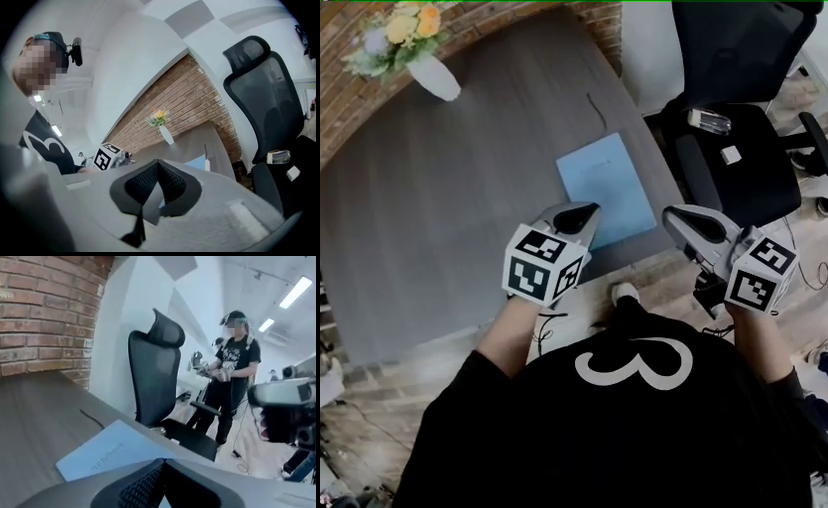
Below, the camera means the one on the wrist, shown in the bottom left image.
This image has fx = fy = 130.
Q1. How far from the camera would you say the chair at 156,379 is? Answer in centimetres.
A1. 72.5 centimetres or so.

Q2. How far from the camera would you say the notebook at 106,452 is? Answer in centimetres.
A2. 20.8 centimetres or so.

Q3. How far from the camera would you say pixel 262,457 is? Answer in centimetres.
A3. 135.9 centimetres or so.

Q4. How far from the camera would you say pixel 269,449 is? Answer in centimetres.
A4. 154.4 centimetres or so.

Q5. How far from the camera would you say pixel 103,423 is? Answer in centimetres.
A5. 30.1 centimetres or so.

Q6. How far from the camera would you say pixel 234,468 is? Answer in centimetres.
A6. 113.8 centimetres or so.

